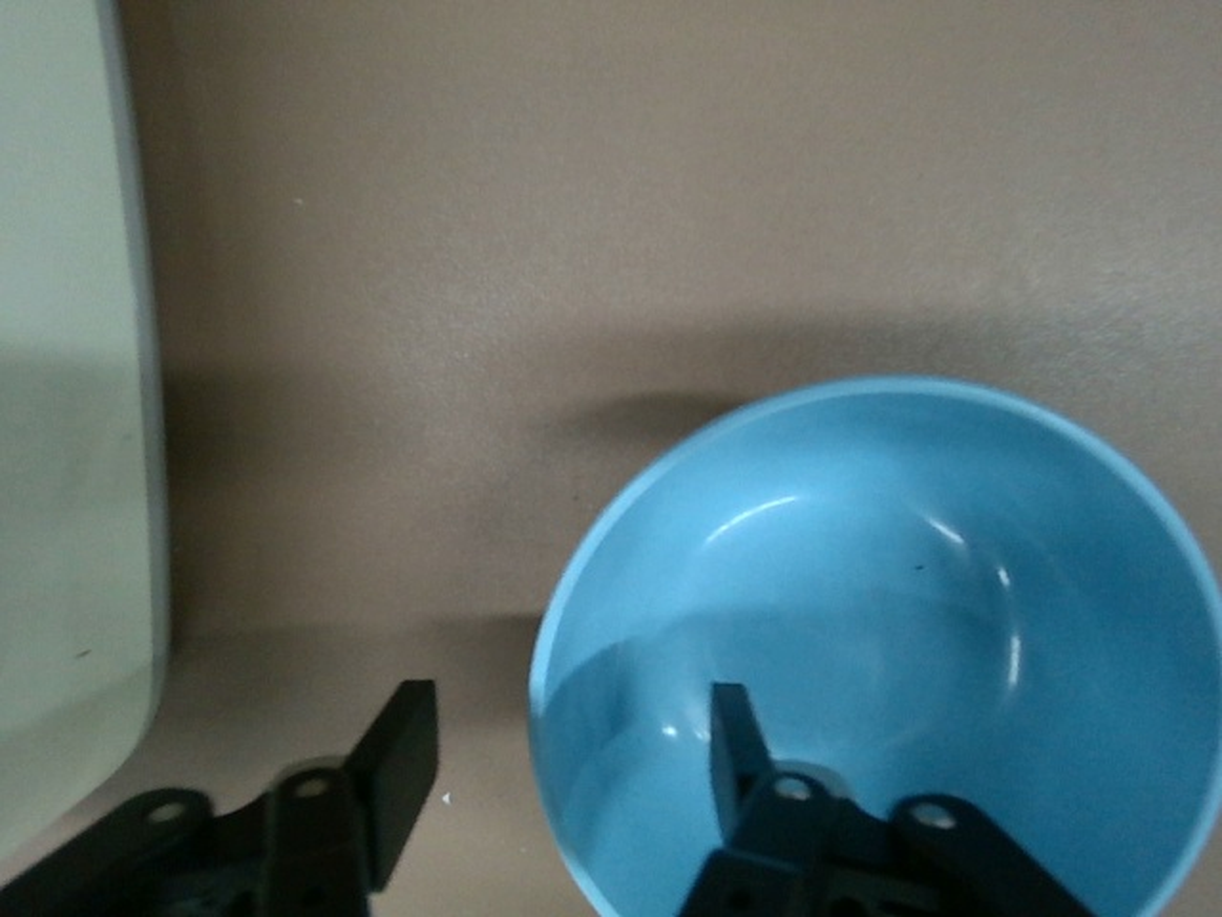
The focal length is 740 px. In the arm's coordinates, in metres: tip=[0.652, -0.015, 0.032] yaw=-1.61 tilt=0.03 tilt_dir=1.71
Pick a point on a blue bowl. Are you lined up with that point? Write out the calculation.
Blue bowl: at (957, 602)
Going straight down, the gripper lands at: (570, 746)
Error right in the picture ≈ 0.093 m
Error up in the picture ≈ 0.027 m
Picture right, in the arm's axes = (cos(yaw), sin(yaw)) = (cos(-1.61), sin(-1.61)) = (-0.039, -0.999)
Picture up, in the arm's axes = (-sin(yaw), cos(yaw)) = (0.999, -0.039)
Move = error right * picture right + error up * picture up = 0.093 * (-0.039, -0.999) + 0.027 * (0.999, -0.039) = (0.023, -0.094) m
Goal = tip + move = (0.652, -0.015) + (0.023, -0.094) = (0.675, -0.109) m
Length of the move = sqrt(0.023^2 + (-0.094)^2) = 0.097 m
Lined up (within 0.02 m)? 0.097 >= 0.02, so no
